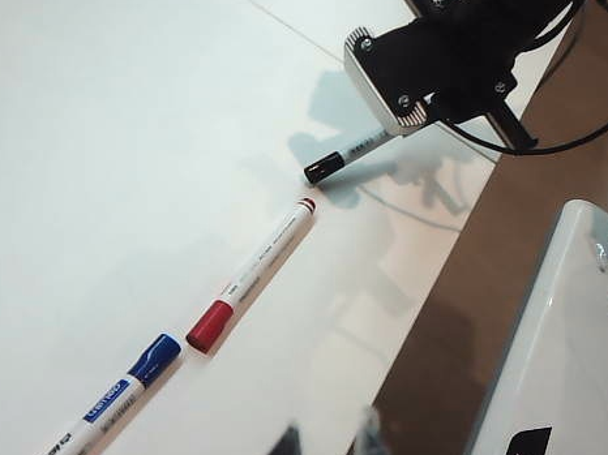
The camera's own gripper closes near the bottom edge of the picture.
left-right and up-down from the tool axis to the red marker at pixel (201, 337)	left by 0.112 meters, then down by 0.172 meters
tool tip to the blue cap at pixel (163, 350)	0.301 meters
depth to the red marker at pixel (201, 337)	0.377 meters
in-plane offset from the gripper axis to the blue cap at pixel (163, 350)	left by 0.130 meters, then down by 0.170 meters
